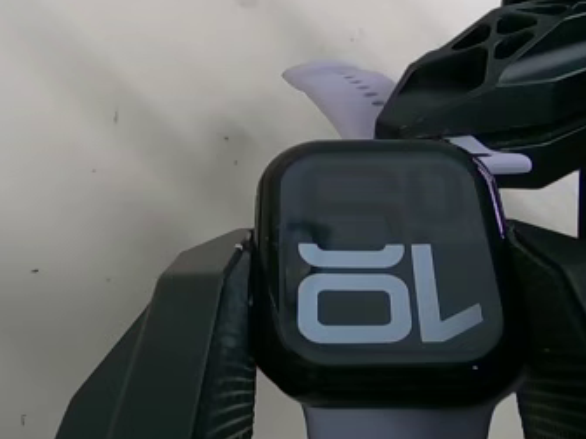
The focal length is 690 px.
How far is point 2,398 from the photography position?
148mm

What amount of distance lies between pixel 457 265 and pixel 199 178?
5.29 inches

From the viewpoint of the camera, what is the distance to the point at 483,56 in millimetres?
119

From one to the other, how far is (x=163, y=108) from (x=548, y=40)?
127 millimetres

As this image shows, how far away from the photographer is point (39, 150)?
0.179 metres

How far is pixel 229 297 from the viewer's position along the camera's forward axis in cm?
8.2

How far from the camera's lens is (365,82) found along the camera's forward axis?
15.5 centimetres

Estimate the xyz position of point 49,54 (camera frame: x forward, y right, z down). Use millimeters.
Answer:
(193, -68, -46)

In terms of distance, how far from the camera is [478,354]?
3.15 inches

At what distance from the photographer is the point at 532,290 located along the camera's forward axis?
8.2cm

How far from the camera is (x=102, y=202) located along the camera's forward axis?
7.26 inches

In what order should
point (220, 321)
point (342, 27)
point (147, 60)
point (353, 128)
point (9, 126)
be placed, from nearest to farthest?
1. point (220, 321)
2. point (353, 128)
3. point (9, 126)
4. point (147, 60)
5. point (342, 27)

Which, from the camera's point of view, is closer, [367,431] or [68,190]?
[367,431]

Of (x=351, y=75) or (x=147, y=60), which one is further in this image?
(x=147, y=60)

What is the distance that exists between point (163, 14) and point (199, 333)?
17.9cm

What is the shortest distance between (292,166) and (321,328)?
0.025m

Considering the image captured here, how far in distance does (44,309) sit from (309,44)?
0.162 metres

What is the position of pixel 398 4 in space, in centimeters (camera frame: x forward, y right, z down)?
(34.3, 5.4, -11.0)

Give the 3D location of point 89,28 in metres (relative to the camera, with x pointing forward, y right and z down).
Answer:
(0.206, -0.061, -0.057)

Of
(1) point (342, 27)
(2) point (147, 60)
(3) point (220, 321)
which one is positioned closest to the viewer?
(3) point (220, 321)

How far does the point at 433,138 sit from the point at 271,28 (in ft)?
0.568

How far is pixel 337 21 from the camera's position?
0.298 meters

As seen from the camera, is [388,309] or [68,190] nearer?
[388,309]
